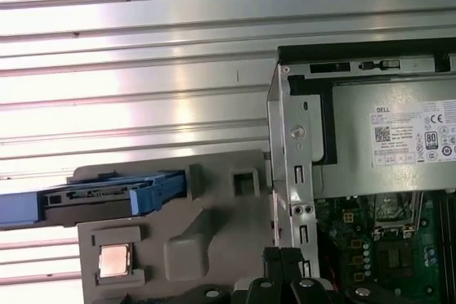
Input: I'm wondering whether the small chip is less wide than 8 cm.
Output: Yes.
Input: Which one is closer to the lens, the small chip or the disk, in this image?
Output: The disk.
